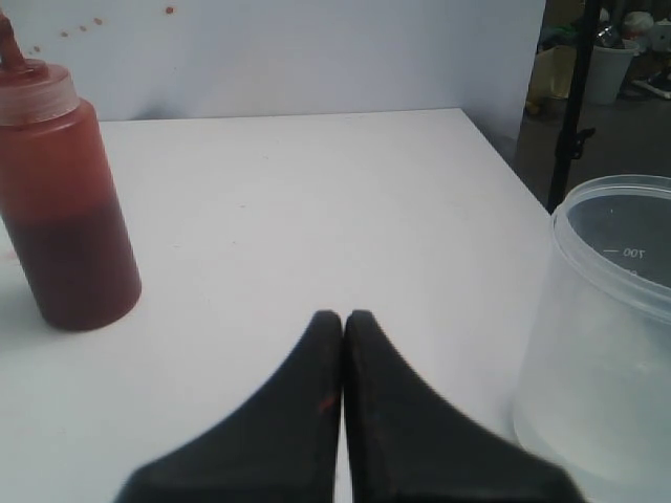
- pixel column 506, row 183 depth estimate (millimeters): 564
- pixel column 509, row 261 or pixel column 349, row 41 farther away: pixel column 349, row 41
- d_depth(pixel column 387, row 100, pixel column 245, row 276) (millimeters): 292
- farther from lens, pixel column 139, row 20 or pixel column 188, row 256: pixel column 139, row 20
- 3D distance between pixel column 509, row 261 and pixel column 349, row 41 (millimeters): 372
